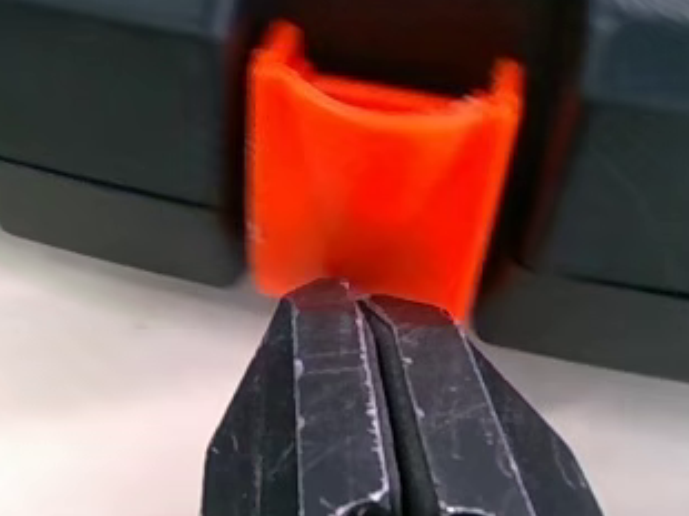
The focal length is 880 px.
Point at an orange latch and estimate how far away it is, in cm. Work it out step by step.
Location: (372, 181)
Edges: (249, 154), (499, 196)
Size in the image = sqrt((499 - 249)^2 + (196 - 154)^2) = 254 px
True size: about 2.9 cm
Distance from the camera = focal length * true size / size in the image = 880 * 2.9 / 254 = 10.0 cm
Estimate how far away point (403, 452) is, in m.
0.066
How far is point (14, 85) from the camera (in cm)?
10.8
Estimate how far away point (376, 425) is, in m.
0.067
